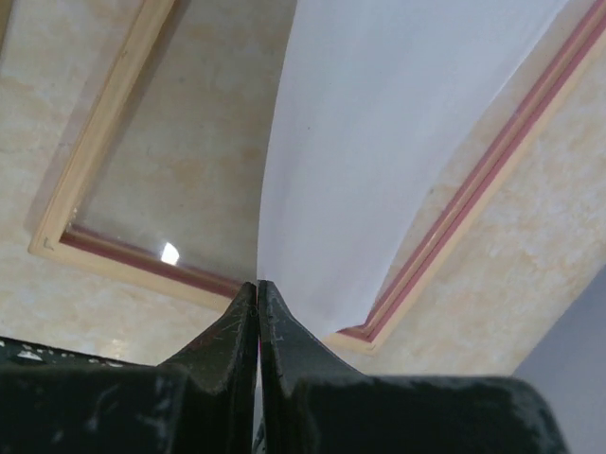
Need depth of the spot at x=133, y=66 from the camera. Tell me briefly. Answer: Around 235 millimetres.
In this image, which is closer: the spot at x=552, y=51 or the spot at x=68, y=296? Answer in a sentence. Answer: The spot at x=68, y=296 is nearer.
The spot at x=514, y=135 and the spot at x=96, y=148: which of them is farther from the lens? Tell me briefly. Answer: The spot at x=514, y=135.
